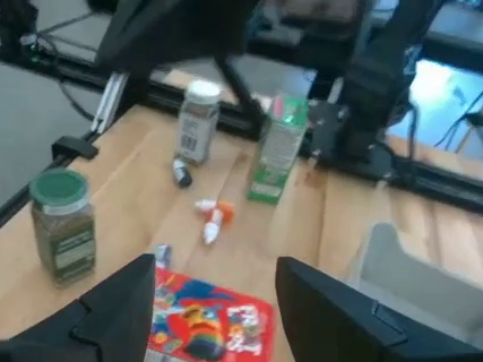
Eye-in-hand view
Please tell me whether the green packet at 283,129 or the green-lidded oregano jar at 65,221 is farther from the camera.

The green packet

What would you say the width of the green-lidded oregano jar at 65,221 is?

Approx. 2.0 inches

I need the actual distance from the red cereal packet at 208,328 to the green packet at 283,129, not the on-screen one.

Approx. 9.3 inches

